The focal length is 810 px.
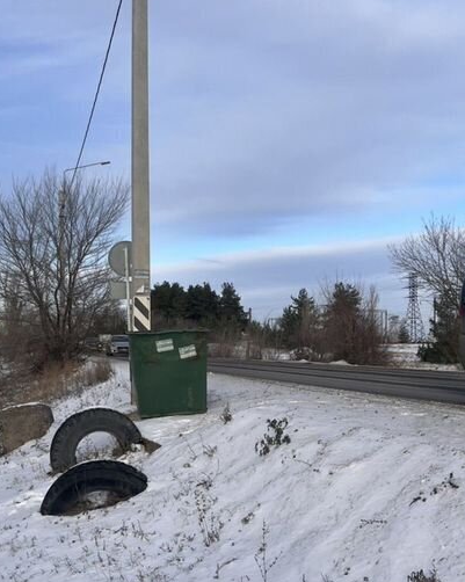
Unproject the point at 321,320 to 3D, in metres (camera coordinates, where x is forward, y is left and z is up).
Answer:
(40.41, -4.48, -1.50)

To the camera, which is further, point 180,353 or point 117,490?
point 180,353

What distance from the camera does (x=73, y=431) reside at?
32.3 ft

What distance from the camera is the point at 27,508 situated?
8.71m

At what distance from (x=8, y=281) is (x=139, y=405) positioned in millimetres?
23142

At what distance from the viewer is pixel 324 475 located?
6.49m

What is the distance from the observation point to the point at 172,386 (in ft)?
36.6

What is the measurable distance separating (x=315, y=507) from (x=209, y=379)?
41.6 feet

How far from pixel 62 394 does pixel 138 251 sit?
31.7 ft

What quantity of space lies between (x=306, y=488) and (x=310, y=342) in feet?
115

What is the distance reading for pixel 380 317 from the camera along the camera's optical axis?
38.1m

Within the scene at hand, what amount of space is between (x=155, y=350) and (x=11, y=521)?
3.27m

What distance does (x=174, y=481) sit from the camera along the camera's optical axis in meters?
8.21

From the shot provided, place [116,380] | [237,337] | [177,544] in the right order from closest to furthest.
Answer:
[177,544] → [116,380] → [237,337]

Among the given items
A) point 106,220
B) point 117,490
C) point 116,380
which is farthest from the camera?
point 106,220

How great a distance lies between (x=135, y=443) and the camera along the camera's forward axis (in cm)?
996

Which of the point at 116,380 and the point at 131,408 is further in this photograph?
the point at 116,380

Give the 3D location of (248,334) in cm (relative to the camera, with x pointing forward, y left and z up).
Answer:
(4965, -100, -270)

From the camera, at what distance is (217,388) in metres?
15.2

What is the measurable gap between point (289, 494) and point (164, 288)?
72.4 metres

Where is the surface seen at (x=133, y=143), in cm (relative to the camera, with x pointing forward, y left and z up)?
(1334, 162, 242)

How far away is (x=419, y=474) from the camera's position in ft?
18.6

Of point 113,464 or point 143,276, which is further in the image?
point 143,276
